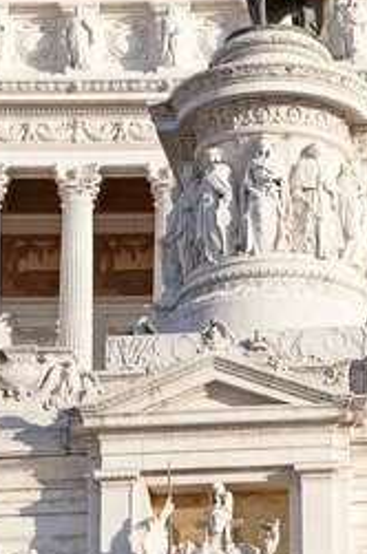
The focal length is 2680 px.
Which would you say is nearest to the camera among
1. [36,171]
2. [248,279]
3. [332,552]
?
[332,552]

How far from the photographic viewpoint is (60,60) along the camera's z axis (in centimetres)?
6837

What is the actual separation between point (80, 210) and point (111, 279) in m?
3.55

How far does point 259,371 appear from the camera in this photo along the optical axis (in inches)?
1187

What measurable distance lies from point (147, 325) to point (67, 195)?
31.8 m

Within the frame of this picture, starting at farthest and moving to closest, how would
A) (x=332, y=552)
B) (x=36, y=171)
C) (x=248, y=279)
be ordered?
1. (x=36, y=171)
2. (x=248, y=279)
3. (x=332, y=552)

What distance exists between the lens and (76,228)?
65.7m

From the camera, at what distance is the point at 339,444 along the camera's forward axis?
29882 millimetres

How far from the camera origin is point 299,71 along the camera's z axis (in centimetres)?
3635

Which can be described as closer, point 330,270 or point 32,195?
point 330,270

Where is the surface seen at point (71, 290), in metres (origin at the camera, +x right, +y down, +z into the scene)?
(-2.68, 0.32, 64.24)

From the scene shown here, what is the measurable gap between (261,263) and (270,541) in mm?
6748

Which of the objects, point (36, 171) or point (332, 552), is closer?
point (332, 552)

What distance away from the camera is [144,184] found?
2688 inches

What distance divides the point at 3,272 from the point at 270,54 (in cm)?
3323

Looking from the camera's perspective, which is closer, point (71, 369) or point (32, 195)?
point (71, 369)

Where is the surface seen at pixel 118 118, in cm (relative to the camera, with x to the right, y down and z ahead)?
(-163, -398, 6704)

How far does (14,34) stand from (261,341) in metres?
37.9

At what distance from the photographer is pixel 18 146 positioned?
219ft

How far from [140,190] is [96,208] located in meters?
1.43

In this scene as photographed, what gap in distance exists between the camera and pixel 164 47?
67890 millimetres

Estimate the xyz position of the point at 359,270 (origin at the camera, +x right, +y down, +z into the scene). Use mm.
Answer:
(2392, -90, 36402)

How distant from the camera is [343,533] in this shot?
29632 mm
